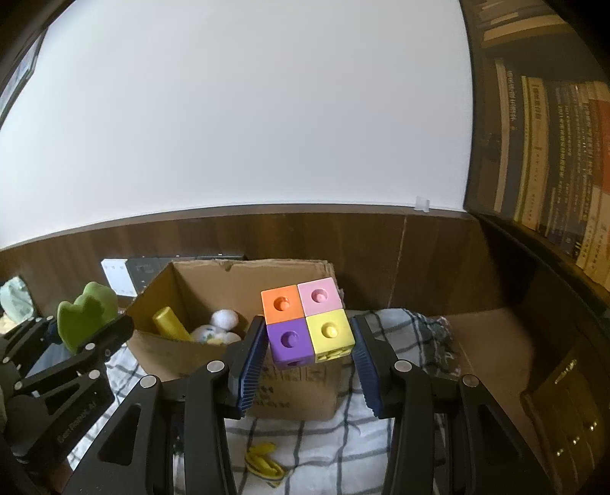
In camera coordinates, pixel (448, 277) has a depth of 0.37 m.
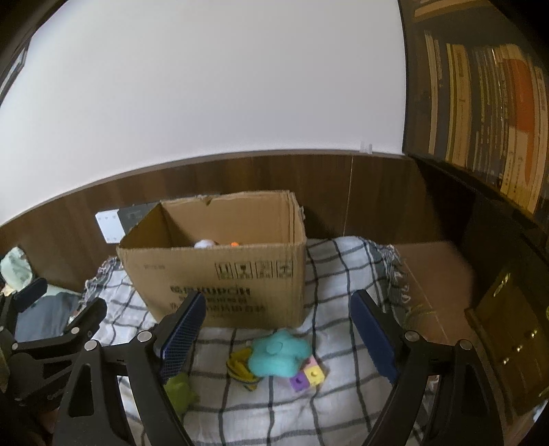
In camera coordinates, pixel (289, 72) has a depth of 0.29 m.
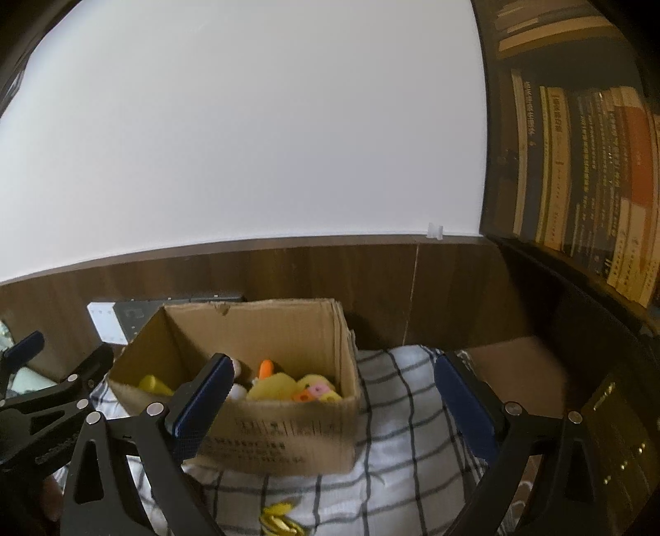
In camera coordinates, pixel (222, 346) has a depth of 0.31 m.
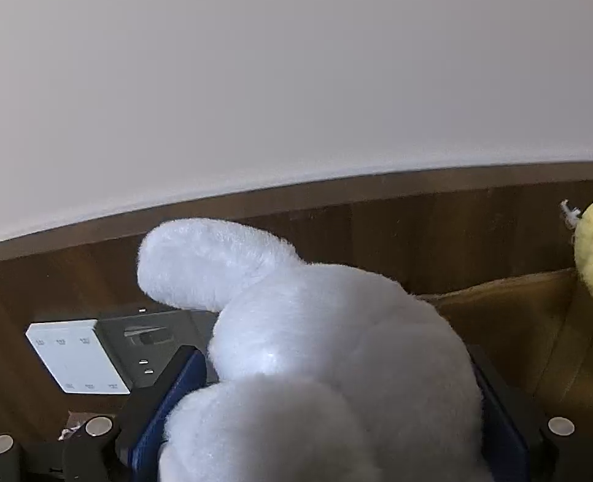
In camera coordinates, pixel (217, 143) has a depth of 0.27 m.
